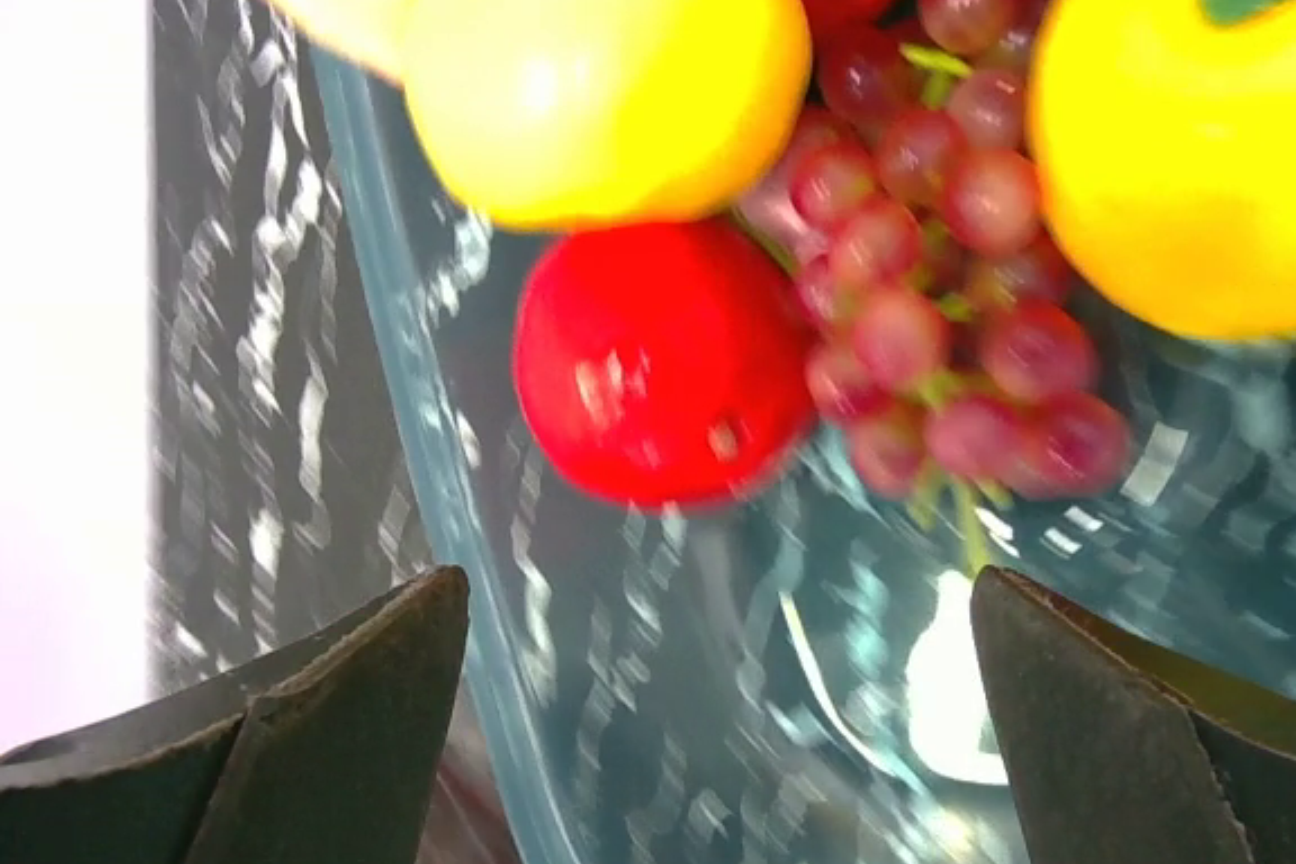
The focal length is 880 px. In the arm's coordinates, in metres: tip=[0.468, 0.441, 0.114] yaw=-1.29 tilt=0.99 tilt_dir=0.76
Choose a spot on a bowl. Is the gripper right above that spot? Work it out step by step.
Bowl: pixel (732, 700)
Spot straight below the gripper: (943, 537)
Error right in the image ≈ -0.069 m
Error up in the image ≈ -0.054 m
Image right, in the arm's axes = (cos(yaw), sin(yaw)) = (cos(-1.29), sin(-1.29)) = (0.277, -0.961)
Image up, in the arm's axes = (-sin(yaw), cos(yaw)) = (0.961, 0.277)
Move = error right × image right + error up × image up = -0.069 × (0.277, -0.961) + (-0.054) × (0.961, 0.277) = (-0.071, 0.051) m
Target = tip + move = (0.468, 0.441) + (-0.071, 0.051) = (0.397, 0.492) m
Length of the move = √((-0.071)² + 0.051²) = 0.087 m
Lined up (within 0.02 m)? 0.087 ≥ 0.02, so no
